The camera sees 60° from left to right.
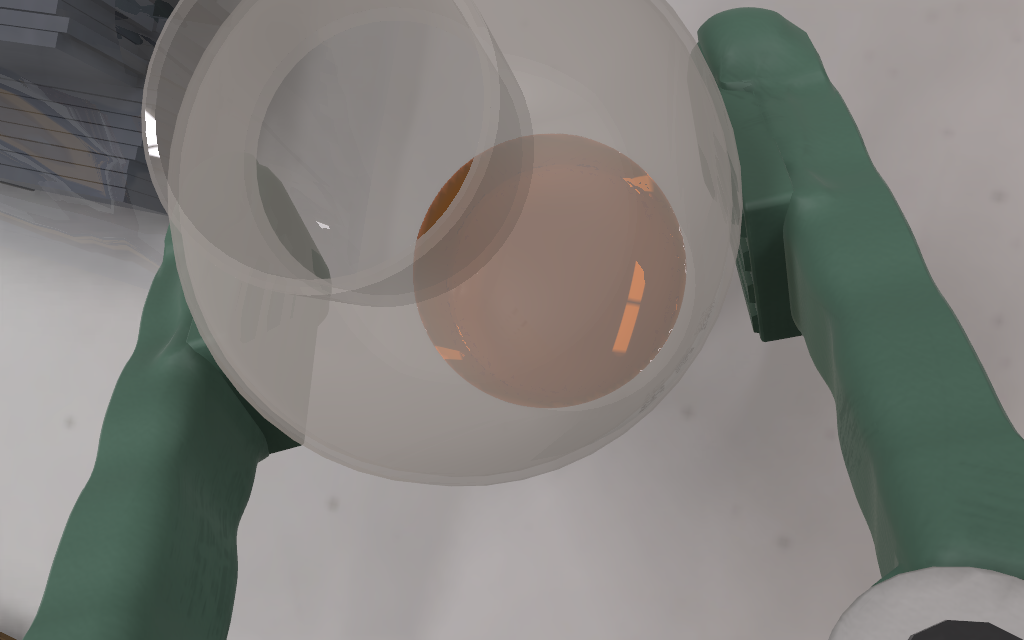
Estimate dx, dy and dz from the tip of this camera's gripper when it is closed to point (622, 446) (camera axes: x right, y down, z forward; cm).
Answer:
(3.1, 5.4, 8.9)

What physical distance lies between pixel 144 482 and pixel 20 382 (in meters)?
0.190

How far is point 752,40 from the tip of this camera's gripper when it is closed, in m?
0.042

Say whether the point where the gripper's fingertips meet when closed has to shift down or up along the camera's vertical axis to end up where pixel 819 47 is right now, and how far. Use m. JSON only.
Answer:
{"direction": "up", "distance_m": 0.045}

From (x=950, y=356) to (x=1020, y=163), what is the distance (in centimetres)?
16.5

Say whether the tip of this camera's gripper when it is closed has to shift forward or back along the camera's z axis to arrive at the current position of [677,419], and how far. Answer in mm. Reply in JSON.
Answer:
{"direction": "forward", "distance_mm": 87}

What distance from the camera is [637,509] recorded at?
0.222 m

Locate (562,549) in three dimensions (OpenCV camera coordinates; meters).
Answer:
(0.013, 0.058, 0.225)

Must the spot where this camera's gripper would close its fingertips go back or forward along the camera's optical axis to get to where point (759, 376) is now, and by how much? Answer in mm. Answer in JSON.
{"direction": "forward", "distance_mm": 84}

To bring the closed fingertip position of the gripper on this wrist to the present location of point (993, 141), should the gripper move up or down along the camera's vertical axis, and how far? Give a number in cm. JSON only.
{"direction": "up", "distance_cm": 2.1}

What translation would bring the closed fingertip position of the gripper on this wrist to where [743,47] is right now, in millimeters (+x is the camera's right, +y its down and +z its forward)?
(32, -13, -22)

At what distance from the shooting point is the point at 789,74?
0.111 m

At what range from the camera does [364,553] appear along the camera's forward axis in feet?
0.766

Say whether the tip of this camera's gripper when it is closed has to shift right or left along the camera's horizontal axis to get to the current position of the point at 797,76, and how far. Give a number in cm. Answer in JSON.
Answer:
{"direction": "right", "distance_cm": 3.8}

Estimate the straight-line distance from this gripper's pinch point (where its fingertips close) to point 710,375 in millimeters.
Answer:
107

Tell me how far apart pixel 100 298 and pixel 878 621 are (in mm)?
238

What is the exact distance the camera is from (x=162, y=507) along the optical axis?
0.296 feet

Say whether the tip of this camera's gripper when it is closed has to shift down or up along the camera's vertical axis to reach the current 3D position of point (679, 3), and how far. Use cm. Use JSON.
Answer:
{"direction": "up", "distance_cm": 5.9}

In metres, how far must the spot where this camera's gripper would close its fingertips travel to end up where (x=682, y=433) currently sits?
0.110

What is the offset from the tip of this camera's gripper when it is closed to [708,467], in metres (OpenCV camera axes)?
(0.051, 0.058, 0.086)
